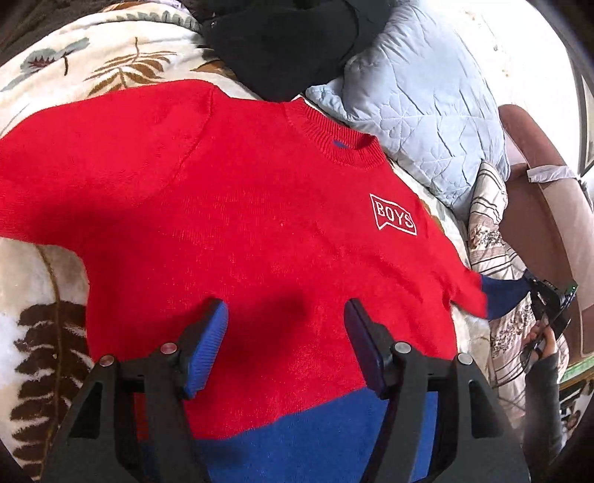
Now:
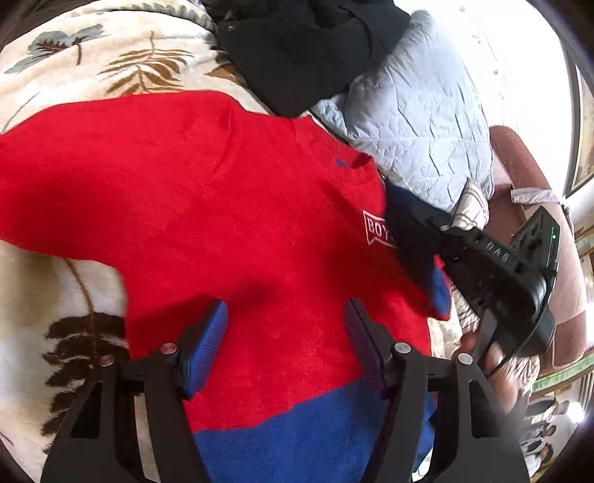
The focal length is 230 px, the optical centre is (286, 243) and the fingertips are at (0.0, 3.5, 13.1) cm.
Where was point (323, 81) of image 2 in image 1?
[310, 63]
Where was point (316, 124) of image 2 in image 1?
[310, 107]
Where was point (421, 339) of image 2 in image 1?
[445, 332]
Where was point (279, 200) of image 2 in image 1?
[269, 184]
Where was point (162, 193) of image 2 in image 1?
[133, 180]
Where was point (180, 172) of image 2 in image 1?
[153, 159]
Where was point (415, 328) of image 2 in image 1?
[438, 320]
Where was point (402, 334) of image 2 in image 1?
[423, 327]
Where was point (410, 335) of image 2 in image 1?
[432, 329]
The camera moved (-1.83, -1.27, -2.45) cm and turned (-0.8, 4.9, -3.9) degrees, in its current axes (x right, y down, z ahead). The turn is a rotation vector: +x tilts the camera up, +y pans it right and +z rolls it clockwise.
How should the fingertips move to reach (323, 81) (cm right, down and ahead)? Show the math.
Same point in image 1: (310, 63)
Lens distortion: too large to triangulate
Depth ≈ 23.8 cm
Right of the camera ≈ 4.7 cm
Down from the camera ≈ -20.7 cm
Offset = (right, down, depth) - fingertips = (4.7, -20.7, 23.8) - (0.0, 3.5, 13.1) = (4.7, -24.2, 10.7) cm
Between the fingers? no
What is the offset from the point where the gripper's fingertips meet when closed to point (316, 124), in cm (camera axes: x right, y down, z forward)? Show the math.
Same point in image 1: (310, 107)
Lens distortion: too large to triangulate
Depth ≈ 27.3 cm
Right of the camera ≈ 4.0 cm
Down from the camera ≈ -15.7 cm
Offset = (right, down, depth) - fingertips = (4.0, -15.7, 27.3) - (0.0, 3.5, 13.1) = (4.0, -19.2, 14.2) cm
Between the fingers? no
